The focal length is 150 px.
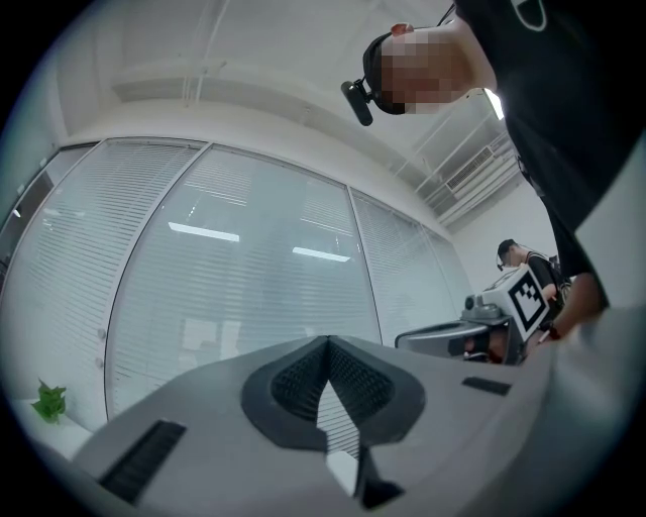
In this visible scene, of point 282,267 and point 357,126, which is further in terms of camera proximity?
point 357,126

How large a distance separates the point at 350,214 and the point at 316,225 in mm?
329

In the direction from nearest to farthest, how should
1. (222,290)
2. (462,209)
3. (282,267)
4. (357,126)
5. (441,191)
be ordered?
(222,290), (282,267), (357,126), (462,209), (441,191)

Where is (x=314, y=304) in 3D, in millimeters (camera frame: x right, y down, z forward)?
(-41, 193, 616)

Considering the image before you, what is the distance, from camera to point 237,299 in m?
0.494

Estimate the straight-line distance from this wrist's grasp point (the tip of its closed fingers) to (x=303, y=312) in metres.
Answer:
0.504

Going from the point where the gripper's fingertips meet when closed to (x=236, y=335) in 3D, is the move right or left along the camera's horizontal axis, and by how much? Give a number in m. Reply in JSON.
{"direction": "left", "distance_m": 0.299}

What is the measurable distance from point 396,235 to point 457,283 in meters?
1.077

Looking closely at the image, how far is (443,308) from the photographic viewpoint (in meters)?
1.032

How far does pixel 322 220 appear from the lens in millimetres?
880

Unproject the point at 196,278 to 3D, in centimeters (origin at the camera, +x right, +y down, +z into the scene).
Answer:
(-46.1, 7.3, 45.3)

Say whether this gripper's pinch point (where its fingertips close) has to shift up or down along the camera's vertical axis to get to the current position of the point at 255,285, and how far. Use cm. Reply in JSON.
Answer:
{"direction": "down", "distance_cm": 5.1}

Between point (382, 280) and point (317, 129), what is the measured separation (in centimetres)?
209.5

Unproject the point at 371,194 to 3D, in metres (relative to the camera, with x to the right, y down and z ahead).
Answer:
(0.449, -0.601, 1.340)

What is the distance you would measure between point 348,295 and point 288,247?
1.187 feet

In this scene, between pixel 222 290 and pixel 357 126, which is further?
pixel 357 126

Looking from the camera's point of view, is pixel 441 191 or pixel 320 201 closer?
pixel 320 201

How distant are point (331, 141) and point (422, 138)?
1.310 metres

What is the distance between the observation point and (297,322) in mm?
549

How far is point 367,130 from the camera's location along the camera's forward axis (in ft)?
5.189

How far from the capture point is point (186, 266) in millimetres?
450

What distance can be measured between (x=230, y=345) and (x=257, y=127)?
173.1cm

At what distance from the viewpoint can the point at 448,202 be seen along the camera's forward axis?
216.1 centimetres

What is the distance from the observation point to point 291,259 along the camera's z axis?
67.1 cm

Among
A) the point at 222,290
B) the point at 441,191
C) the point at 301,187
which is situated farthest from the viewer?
the point at 441,191

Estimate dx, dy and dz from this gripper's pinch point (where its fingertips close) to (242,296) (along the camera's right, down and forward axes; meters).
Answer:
(-0.304, 0.086, 0.397)

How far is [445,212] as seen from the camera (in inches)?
77.05
